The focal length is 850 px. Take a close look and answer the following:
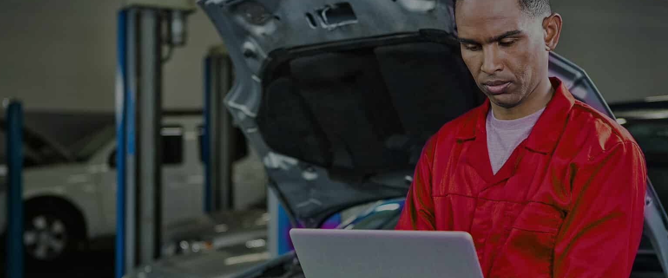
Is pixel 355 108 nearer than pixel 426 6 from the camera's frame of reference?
No

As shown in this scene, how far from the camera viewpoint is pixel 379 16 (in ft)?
6.72

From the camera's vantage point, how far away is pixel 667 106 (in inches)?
126

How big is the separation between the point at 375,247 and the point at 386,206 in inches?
68.7

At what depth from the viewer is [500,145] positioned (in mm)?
1699

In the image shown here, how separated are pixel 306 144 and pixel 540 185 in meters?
1.16

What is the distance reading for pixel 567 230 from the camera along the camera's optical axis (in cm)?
154

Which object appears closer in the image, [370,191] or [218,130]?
[370,191]

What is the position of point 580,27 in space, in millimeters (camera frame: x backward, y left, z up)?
(-13068, -3790, 1719)

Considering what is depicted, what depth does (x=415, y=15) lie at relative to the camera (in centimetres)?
198

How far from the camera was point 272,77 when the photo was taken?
7.99 feet

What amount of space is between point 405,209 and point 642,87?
12894mm

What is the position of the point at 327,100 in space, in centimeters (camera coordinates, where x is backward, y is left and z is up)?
(-246, 2, 11)

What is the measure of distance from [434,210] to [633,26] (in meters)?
12.8

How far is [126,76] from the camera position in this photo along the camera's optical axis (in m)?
6.55

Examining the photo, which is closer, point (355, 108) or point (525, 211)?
point (525, 211)

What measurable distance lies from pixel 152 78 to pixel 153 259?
144cm

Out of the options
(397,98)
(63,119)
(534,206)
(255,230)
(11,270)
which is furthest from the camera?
(63,119)

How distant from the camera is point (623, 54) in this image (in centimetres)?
1353

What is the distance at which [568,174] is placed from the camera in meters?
1.56

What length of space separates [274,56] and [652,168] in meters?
1.53

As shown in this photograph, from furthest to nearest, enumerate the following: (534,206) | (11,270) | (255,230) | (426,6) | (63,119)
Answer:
1. (63,119)
2. (11,270)
3. (255,230)
4. (426,6)
5. (534,206)

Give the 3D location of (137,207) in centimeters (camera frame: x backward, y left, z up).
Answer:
(-664, 154, -54)
